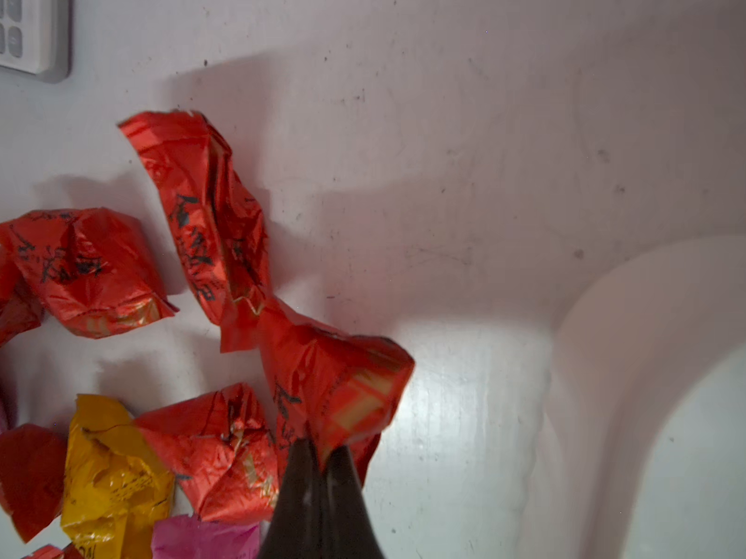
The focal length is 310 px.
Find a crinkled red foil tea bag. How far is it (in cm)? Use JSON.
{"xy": [206, 435], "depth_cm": 13.8}
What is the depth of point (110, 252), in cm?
14.9
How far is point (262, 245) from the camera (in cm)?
14.0
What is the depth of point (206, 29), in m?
0.138
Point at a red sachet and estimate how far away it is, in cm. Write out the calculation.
Position in the image: (81, 257)
Edge pixels: (33, 291), (145, 244)
Size in pixels = √((145 − 33)² + (291 − 244)²) = 121 px
True size ≈ 5.9 cm
Distance = focal length × true size / size in pixels = 310 × 5.9 / 121 = 15.1 cm
